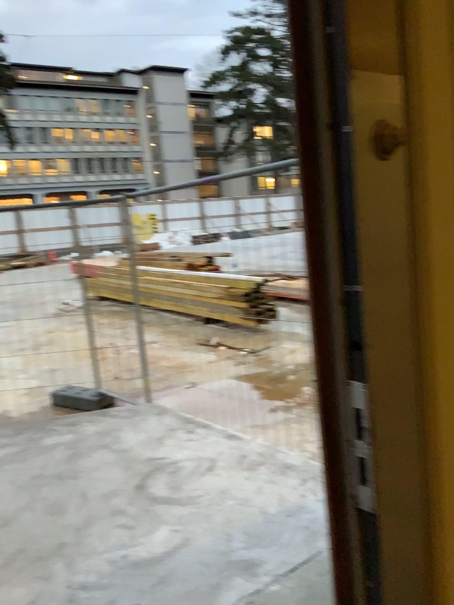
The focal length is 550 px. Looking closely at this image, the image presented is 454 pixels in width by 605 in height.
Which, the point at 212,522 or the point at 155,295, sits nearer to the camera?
the point at 212,522

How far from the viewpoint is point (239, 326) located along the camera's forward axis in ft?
11.7

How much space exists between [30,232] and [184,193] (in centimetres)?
142

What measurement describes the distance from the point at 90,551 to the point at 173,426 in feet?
5.05

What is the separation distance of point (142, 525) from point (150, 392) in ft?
6.51

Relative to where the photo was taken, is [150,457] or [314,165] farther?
[150,457]

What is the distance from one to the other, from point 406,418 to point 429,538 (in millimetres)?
299

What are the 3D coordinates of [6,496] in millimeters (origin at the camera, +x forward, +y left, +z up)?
(3130, 1236, -1089)

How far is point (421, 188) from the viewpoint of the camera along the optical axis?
975 millimetres

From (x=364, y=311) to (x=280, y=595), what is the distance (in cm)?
152

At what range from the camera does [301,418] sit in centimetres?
357

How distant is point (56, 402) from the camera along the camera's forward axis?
15.1 ft

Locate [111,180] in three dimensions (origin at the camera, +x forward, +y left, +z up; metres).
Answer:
(4.09, 0.85, 0.90)

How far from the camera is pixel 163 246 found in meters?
3.98

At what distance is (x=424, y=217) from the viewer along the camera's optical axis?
0.97 m

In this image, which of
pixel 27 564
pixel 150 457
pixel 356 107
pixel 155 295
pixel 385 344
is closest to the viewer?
pixel 356 107

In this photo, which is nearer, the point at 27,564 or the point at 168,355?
the point at 27,564

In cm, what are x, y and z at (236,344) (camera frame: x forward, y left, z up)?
(357, -6, -27)

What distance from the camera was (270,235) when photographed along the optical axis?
317 centimetres

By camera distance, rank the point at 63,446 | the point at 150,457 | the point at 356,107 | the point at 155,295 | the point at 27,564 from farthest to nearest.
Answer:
the point at 155,295 → the point at 63,446 → the point at 150,457 → the point at 27,564 → the point at 356,107

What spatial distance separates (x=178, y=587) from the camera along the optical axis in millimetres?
2129

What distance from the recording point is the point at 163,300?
4138 mm

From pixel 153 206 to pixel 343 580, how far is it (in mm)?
3350
